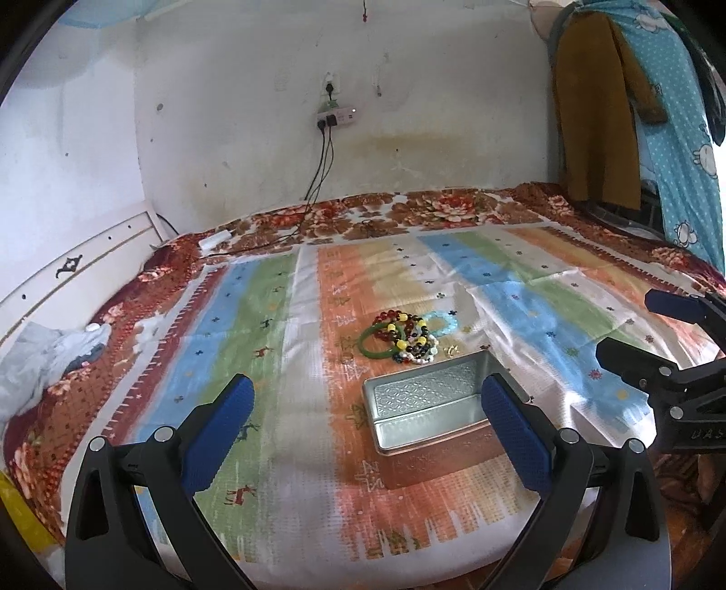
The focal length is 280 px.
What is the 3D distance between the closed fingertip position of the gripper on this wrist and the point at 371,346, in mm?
297

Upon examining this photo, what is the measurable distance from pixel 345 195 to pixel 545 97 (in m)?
1.215

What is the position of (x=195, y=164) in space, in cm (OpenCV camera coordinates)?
(-77.6, -60.8, 97.4)

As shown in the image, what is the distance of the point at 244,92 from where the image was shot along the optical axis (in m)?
0.854

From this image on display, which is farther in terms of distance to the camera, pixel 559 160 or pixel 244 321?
pixel 559 160

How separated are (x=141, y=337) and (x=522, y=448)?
707 mm

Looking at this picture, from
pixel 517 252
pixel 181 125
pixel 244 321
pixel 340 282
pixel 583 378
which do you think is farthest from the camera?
pixel 181 125

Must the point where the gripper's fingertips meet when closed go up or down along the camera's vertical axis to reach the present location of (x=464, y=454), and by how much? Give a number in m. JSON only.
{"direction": "down", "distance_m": 0.101}

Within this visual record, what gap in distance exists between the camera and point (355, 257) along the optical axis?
0.752m

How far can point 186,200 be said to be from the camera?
3.420 feet

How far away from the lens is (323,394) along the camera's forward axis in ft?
1.102

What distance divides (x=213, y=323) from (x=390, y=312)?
14.15 inches

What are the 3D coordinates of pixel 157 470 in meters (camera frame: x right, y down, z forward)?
(-0.055, 0.045, 0.047)

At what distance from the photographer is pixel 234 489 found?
21.1 centimetres

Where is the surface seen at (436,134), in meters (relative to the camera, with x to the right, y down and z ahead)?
(0.304, -0.732, 1.049)

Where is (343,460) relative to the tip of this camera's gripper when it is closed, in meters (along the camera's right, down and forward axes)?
(-0.025, 0.128, 0.117)

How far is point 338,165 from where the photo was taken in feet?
3.537

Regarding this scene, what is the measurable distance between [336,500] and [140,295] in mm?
846

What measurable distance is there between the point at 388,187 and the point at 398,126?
0.915ft

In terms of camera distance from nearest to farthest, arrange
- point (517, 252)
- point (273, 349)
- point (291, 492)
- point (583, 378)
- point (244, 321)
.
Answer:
point (291, 492), point (583, 378), point (273, 349), point (244, 321), point (517, 252)

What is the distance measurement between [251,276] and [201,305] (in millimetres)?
174

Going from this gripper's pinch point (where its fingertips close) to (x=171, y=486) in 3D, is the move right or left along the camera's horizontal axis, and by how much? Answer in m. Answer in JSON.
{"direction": "left", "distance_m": 0.048}

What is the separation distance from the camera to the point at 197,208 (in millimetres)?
1070

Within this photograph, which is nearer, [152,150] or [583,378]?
[583,378]

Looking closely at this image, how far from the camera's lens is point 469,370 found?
0.926ft

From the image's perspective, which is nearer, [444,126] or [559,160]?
[444,126]

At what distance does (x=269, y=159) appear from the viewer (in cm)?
102.3
